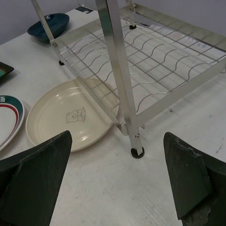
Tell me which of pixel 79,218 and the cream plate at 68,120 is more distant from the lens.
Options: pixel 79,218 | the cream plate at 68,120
the cream plate at 68,120
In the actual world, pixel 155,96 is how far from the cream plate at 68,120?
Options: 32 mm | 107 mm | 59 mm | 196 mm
196 mm
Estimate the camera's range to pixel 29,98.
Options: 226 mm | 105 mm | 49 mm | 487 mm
487 mm
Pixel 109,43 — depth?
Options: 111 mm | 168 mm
168 mm
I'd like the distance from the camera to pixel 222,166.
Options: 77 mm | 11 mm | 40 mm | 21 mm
77 mm
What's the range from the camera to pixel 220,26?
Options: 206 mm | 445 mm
445 mm
